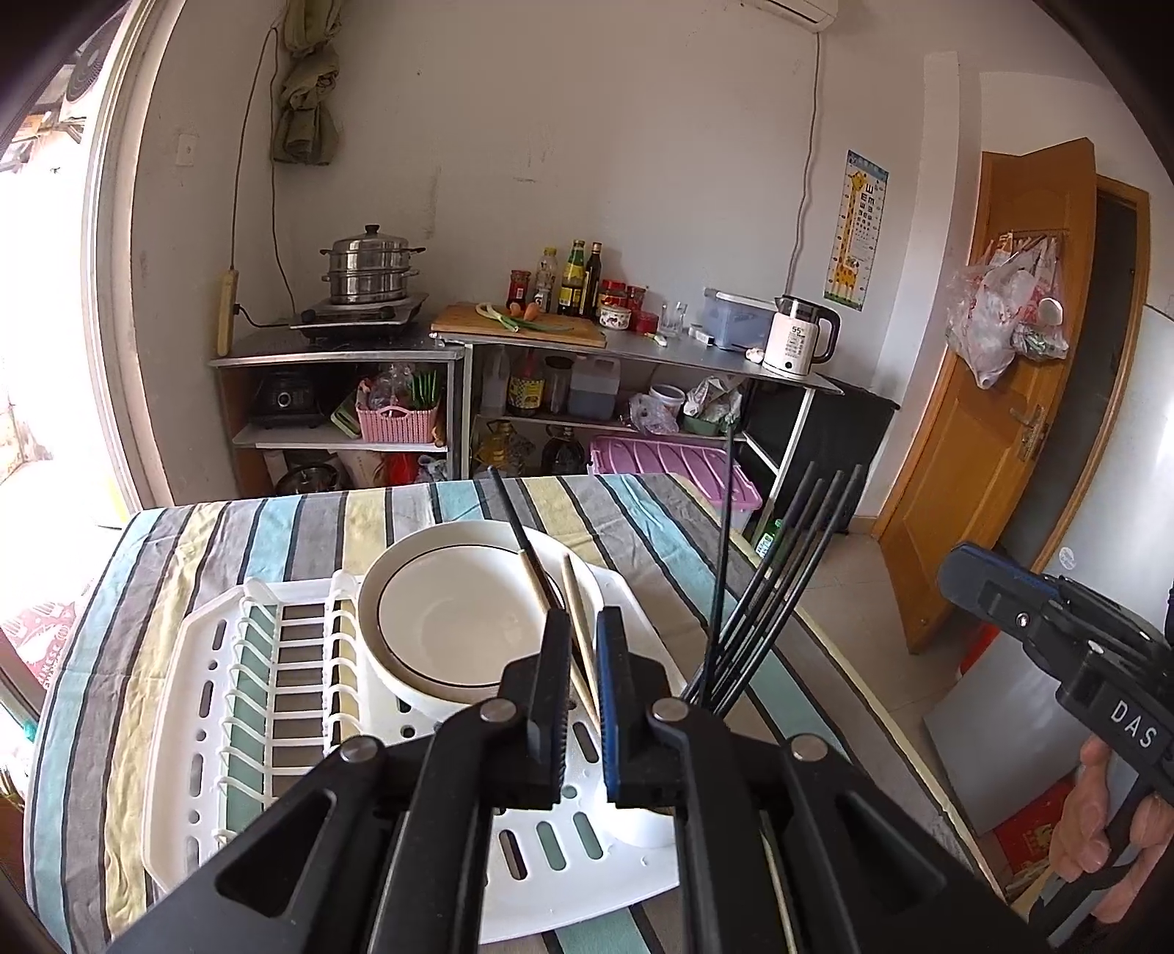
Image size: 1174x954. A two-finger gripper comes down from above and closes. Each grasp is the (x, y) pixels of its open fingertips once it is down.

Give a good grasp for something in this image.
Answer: [[251, 621], [271, 584]]

